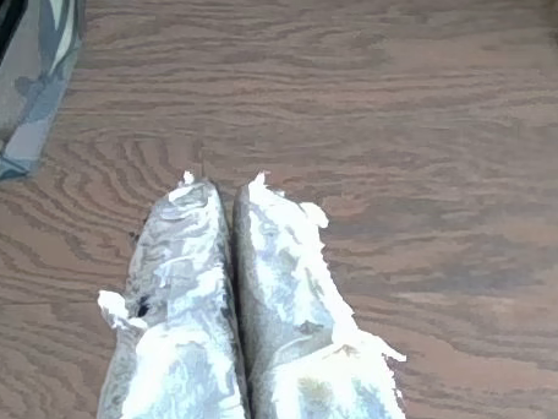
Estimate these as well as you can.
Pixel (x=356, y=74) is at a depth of 26.4 inches.
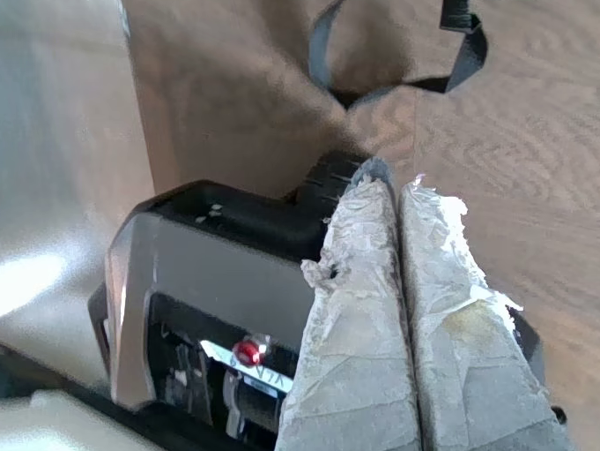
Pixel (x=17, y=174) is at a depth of 47.2 inches.
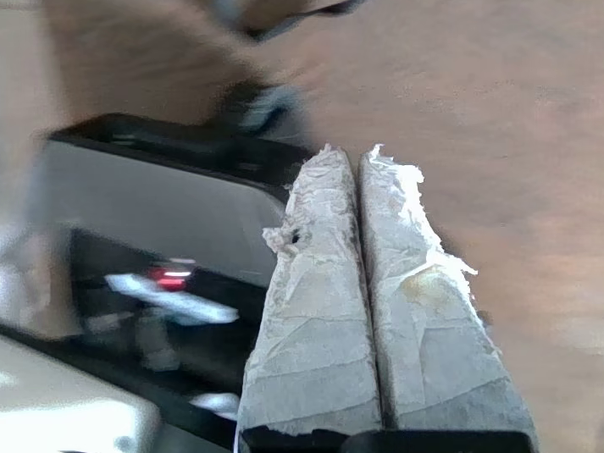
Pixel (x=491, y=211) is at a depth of 23.8 inches.
